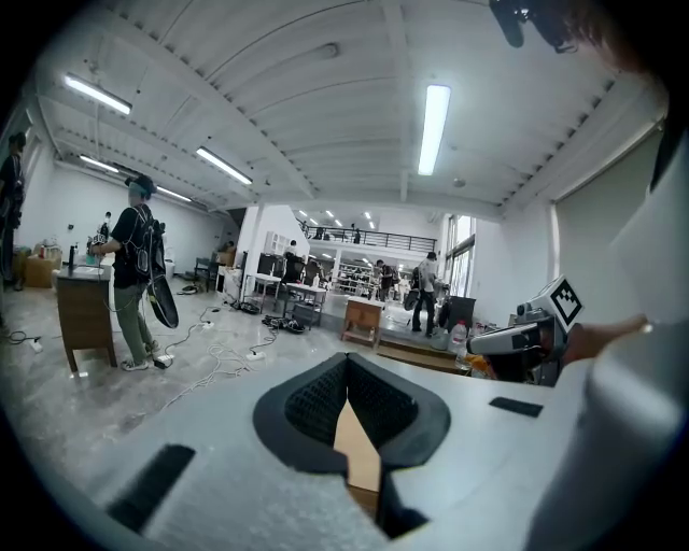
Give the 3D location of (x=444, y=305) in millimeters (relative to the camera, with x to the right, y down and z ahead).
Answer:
(1901, 613, 2762)

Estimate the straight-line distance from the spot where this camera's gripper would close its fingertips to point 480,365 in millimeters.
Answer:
1820

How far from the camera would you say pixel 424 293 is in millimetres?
2913

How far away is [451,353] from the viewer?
2187 mm

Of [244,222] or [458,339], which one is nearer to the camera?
[458,339]

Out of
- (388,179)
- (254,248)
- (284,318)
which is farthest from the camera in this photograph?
(254,248)

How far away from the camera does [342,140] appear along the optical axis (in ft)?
5.972

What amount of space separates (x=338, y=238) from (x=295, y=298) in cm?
342.1

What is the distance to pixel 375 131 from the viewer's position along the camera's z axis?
1582 millimetres

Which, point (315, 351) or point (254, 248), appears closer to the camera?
point (315, 351)

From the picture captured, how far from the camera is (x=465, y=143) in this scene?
133.1 centimetres

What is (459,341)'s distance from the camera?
217.6 cm

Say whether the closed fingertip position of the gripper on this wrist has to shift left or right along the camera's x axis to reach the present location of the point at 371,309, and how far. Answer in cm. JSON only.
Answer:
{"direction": "right", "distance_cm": 45.3}

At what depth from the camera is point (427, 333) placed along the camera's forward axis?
2.770 metres

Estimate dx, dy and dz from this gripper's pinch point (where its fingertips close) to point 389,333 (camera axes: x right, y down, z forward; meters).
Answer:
(0.825, 1.057, 2.712)

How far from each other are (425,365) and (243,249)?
5136 millimetres

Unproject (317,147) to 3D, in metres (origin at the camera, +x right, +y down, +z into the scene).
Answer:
(-0.394, -1.844, 2.026)

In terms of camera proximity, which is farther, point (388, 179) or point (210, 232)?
point (210, 232)

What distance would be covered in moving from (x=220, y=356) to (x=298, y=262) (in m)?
3.259

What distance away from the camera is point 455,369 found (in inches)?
72.62

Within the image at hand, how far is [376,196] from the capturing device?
294.4cm

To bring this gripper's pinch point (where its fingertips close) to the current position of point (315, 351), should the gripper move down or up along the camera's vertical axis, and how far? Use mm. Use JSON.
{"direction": "down", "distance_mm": 1067}

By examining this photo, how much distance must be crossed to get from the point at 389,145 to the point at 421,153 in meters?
0.585

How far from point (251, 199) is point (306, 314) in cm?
333.2

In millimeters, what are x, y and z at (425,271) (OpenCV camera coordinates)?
(1576, -22, 2925)

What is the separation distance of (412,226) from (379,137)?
5041mm

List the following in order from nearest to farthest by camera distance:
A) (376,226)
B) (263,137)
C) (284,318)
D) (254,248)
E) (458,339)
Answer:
(263,137), (458,339), (284,318), (254,248), (376,226)
